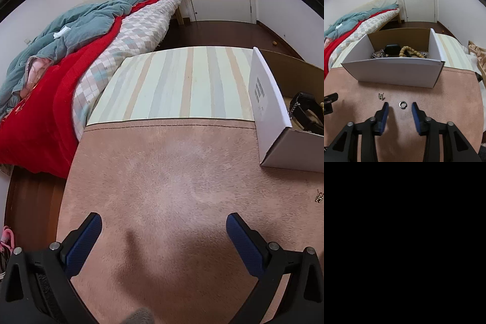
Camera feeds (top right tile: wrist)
Input: How far is the spot at pixel [419, 117] to the box at [393, 73]? Tell me briefly.
Output: About 7.7 cm.
Input: What is the Euclidean distance between the spot at pixel [401, 110] and the spot at pixel [406, 104]? Tell me briefly.
Output: I'd say 1.4 cm.
Input: What's the distance from my viewpoint to the box at [393, 73]? Tell me briefly.
Output: I'd estimate 12.2 cm.
Input: What's the camera's distance to the spot at pixel [445, 92]? Tell me briefly.
Output: Approximately 13.6 cm.
Input: For the log: distance between the spot at pixel [406, 148] and the spot at pixel [445, 92]? Tell me briefly.
Output: 12.7 cm
Input: How do the spot at pixel [385, 63] and the spot at pixel [406, 104] compare, which is closer to the camera? Tell me briefly.
Output: Pretty sure it's the spot at pixel [385, 63].
Input: The spot at pixel [419, 117] — depth? Tell me briefly.
Output: 7.7 cm from the camera.
